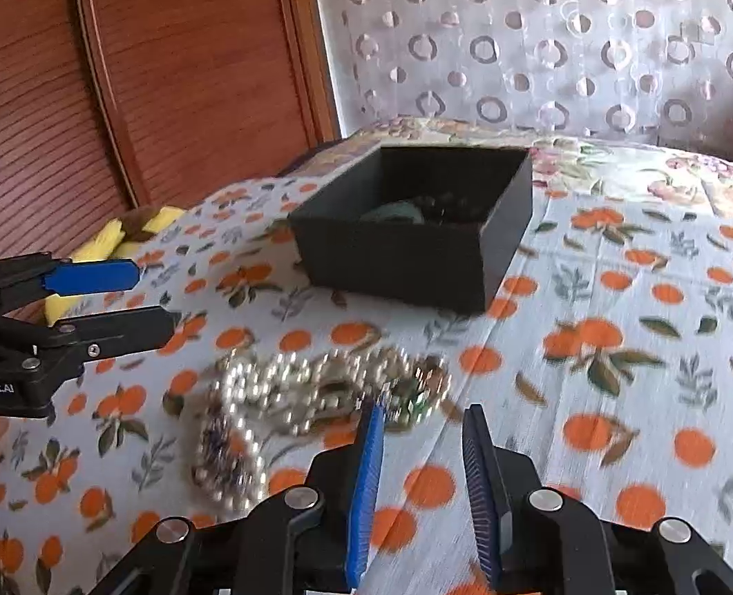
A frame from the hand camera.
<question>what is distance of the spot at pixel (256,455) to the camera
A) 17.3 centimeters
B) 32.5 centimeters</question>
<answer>A)</answer>
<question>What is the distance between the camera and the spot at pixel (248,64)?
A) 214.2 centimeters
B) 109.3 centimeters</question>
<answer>B)</answer>
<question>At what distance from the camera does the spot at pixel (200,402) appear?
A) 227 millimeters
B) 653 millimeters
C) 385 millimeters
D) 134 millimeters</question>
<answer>A)</answer>
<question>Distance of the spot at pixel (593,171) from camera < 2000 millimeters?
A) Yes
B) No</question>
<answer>A)</answer>
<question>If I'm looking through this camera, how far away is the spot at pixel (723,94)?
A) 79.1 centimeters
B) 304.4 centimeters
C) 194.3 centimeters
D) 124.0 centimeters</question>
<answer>D)</answer>
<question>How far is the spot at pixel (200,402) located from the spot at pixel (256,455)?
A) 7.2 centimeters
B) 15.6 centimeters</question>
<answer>A)</answer>
